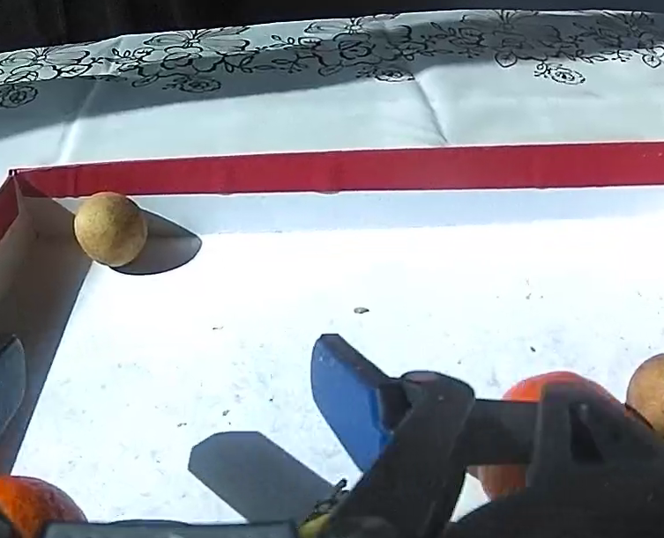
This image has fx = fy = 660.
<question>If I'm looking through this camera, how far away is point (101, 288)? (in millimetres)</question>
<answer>241 millimetres</answer>
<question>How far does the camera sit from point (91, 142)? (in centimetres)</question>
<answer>33.2 centimetres</answer>
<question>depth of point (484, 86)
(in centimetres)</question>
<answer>38.1 centimetres</answer>
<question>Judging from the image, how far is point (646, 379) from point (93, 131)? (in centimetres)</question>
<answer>30.1 centimetres</answer>
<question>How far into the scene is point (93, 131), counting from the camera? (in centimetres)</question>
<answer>34.2 centimetres</answer>
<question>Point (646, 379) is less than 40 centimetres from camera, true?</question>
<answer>yes</answer>
